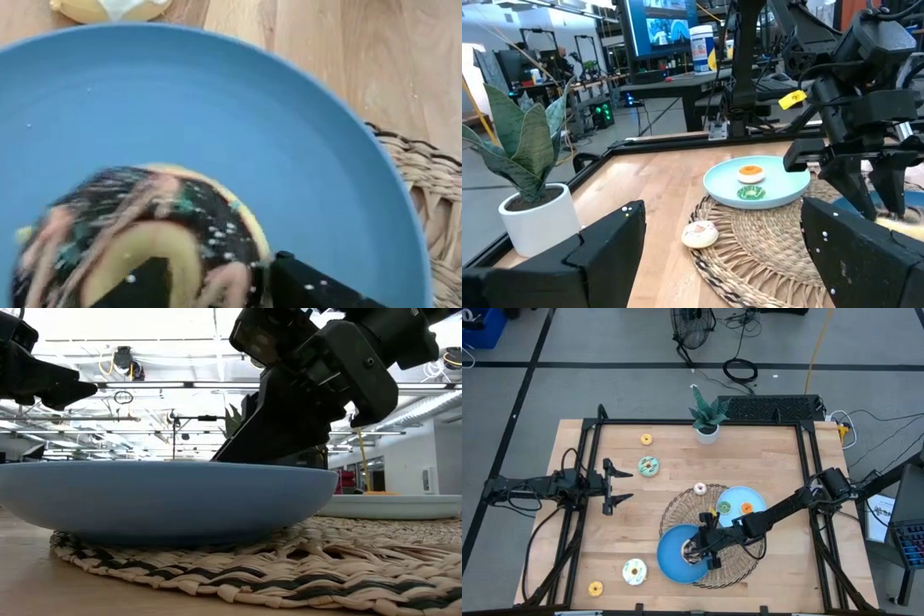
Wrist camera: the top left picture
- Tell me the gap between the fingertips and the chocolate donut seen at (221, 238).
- 1.3 cm
